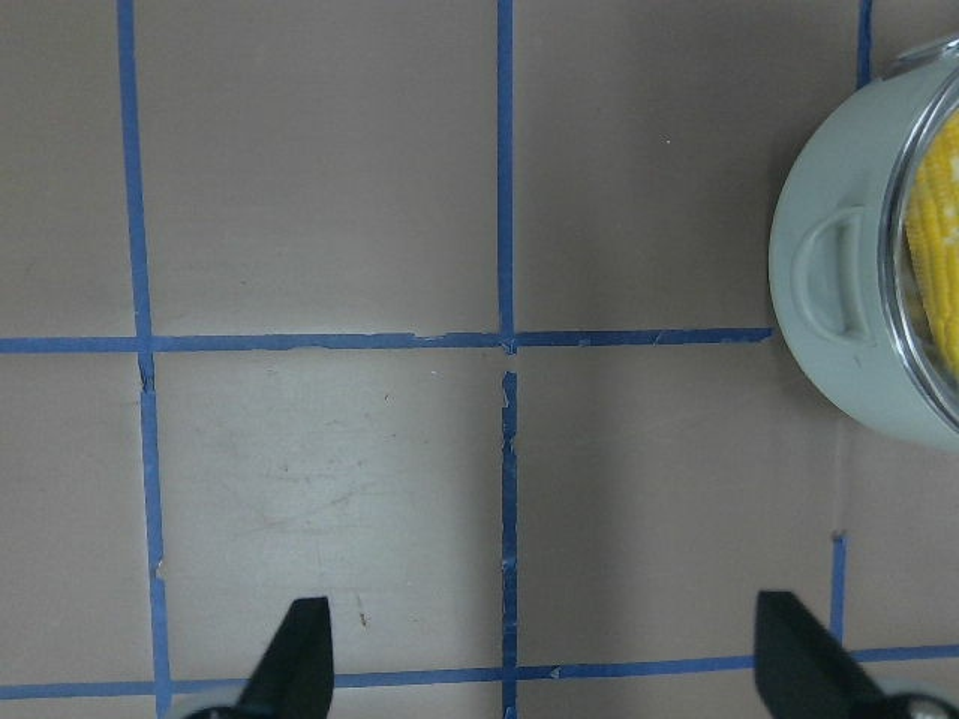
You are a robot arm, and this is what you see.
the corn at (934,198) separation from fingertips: 0.370 m
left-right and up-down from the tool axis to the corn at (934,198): 0.242 m to the right / 0.123 m up
